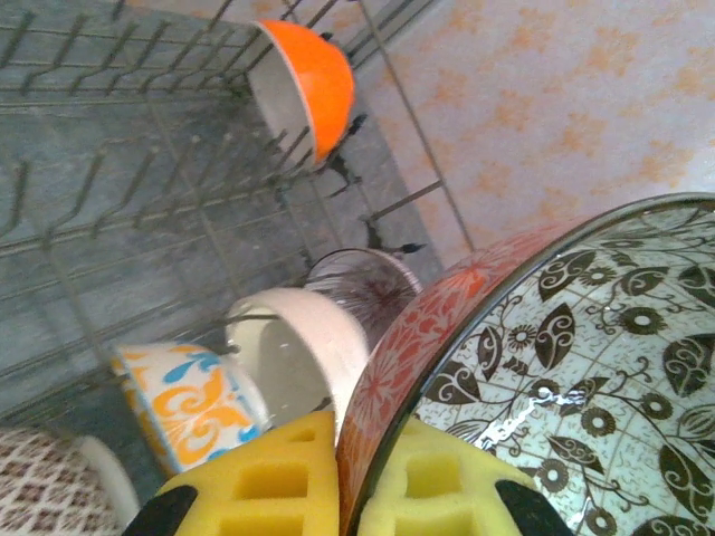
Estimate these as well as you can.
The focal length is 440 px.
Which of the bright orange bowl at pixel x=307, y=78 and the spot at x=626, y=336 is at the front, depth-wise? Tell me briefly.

The spot at x=626, y=336.

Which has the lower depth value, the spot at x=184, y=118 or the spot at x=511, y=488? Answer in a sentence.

It's the spot at x=511, y=488.

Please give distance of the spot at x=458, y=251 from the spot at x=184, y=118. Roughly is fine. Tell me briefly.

~438 millimetres

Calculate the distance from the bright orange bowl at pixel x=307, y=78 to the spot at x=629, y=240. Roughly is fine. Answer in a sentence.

I get 261 millimetres.

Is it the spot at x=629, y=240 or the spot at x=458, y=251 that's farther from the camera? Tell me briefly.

Farther: the spot at x=458, y=251

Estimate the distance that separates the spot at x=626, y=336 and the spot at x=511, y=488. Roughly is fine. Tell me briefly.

Roughly 90 millimetres.

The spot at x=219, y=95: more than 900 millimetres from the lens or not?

no

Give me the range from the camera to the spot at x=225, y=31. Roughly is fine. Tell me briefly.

Estimated at 483 millimetres.

